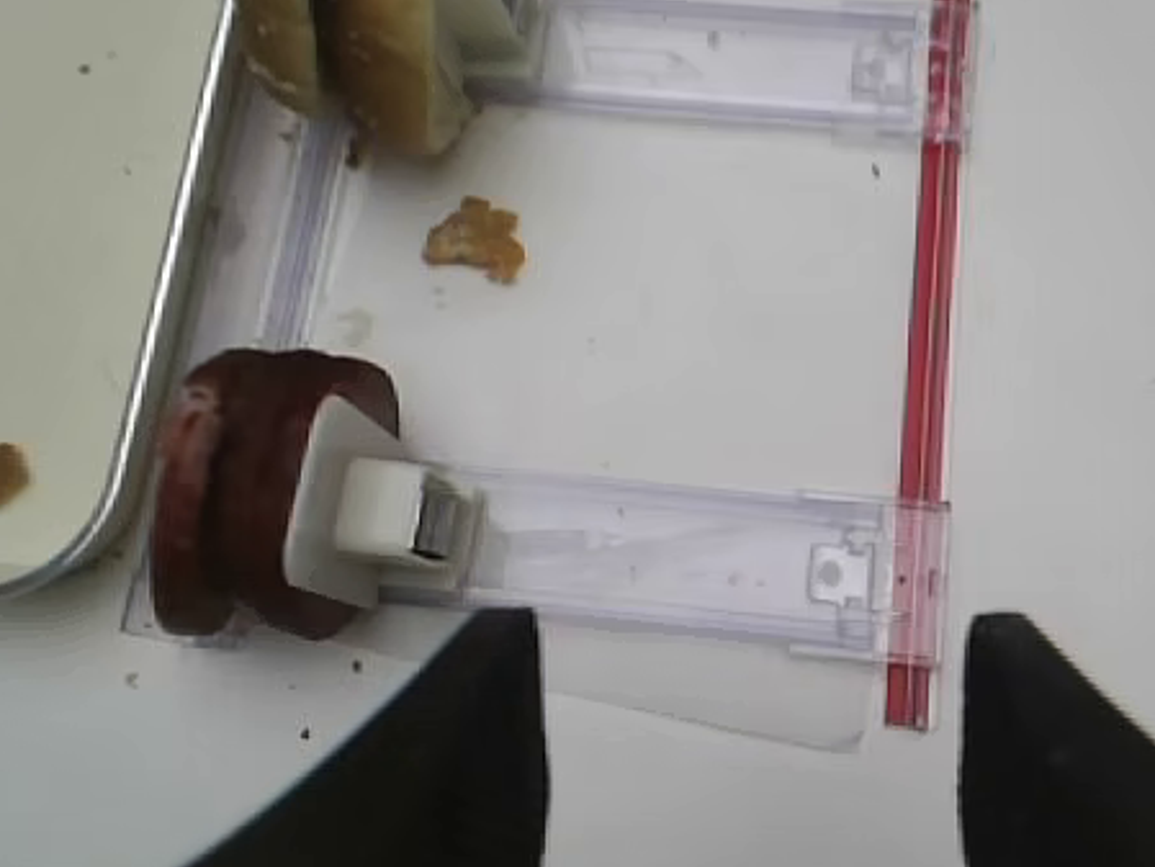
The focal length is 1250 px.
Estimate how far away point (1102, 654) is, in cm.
29.3
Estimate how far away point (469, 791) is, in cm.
9.3
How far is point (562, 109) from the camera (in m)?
0.336
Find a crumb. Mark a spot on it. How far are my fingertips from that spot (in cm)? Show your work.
Where the fingertips would meet: pixel (753, 710), depth ≈ 11.9 cm
Crumb: pixel (472, 240), depth ≈ 32.6 cm
Ahead = object depth − fingertip depth = 32.6 − 11.9 = 20.7 cm
Right of the fingertips ≈ -7.3 cm
Down from the fingertips ≈ -6.5 cm
Straight-line distance = √(ahead² + right² + down²) = √(20.7² + (-7.3)² + (-6.5)²) = 22.9 cm
